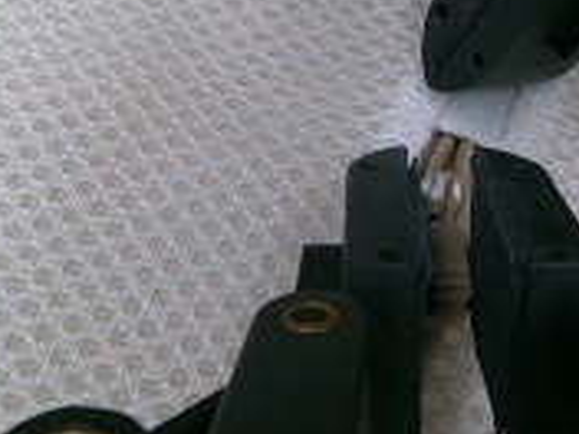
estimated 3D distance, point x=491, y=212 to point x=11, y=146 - 80 mm
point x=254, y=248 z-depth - 118 mm
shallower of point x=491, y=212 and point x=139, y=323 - point x=491, y=212
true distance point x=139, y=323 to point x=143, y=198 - 20 mm
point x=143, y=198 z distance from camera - 120 mm
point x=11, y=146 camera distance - 123 mm
